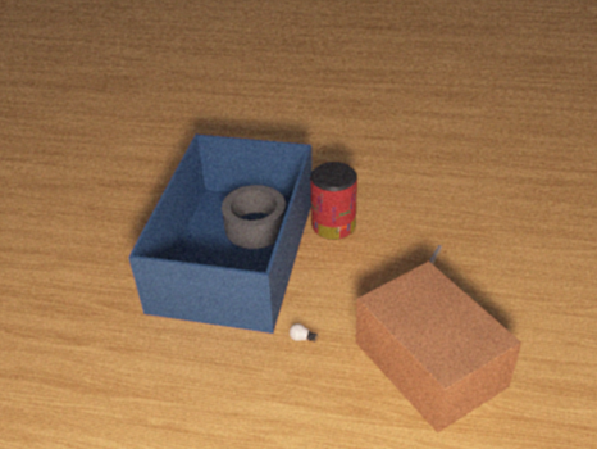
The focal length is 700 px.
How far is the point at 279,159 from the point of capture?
1.172m

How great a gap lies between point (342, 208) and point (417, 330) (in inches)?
10.98

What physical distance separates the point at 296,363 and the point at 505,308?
31.7 cm

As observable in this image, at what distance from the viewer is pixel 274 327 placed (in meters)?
1.012

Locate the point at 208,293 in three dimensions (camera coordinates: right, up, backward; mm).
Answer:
(-126, -96, -977)

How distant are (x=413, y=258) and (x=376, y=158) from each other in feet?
0.877

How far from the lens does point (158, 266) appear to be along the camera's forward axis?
0.961 m

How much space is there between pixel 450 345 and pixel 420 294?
0.088m

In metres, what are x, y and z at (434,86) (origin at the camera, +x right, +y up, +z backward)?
(0.288, 0.291, -1.488)

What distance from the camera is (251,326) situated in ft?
3.301

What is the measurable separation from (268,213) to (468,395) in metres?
0.476

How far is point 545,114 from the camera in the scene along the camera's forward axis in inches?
54.93

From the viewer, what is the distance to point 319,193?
1088 millimetres

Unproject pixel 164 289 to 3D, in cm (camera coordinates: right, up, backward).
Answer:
(-19.1, -9.2, -99.1)

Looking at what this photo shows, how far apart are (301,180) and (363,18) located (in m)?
0.797

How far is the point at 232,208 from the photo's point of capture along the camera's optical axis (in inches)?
45.68

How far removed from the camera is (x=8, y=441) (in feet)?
2.913

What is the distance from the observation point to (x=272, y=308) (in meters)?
0.977
